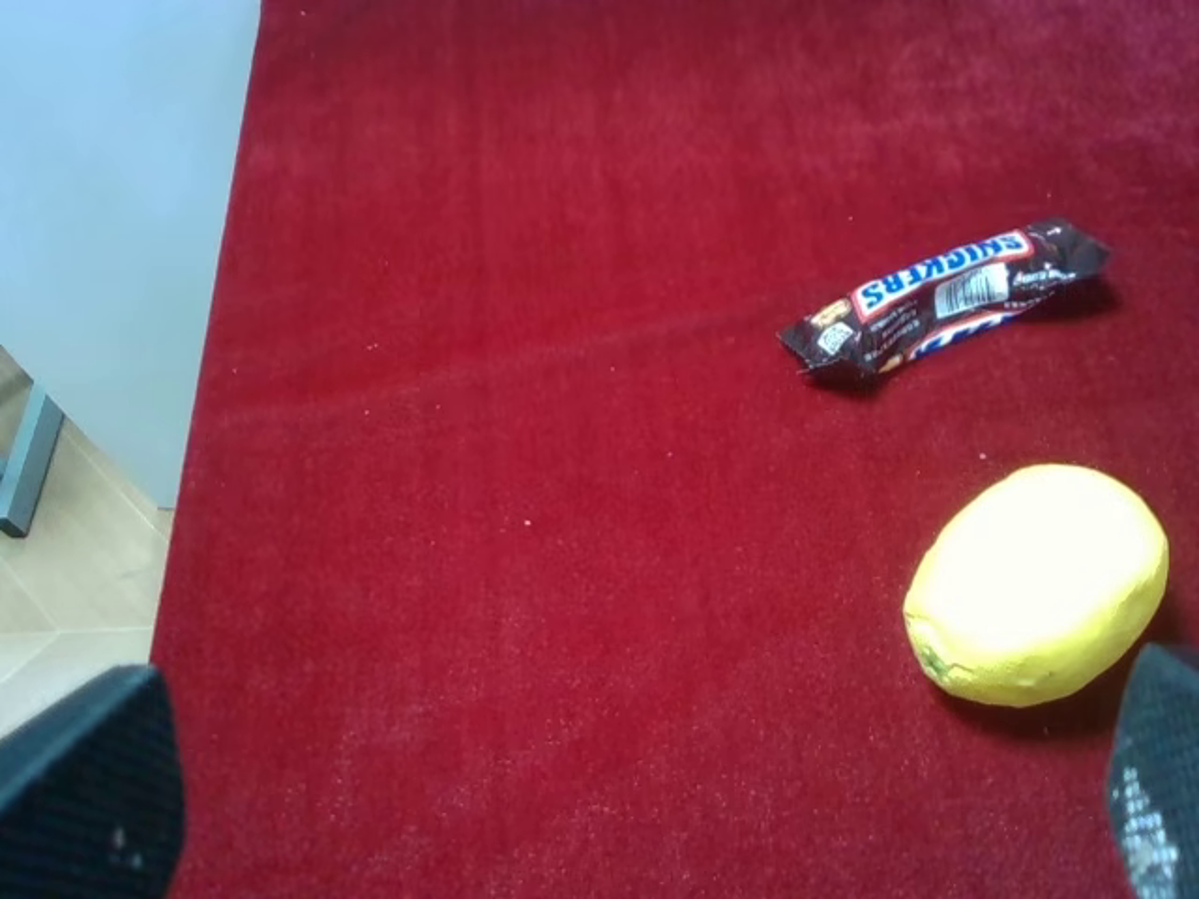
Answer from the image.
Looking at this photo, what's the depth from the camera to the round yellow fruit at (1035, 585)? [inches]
Estimated at 12.4 in.
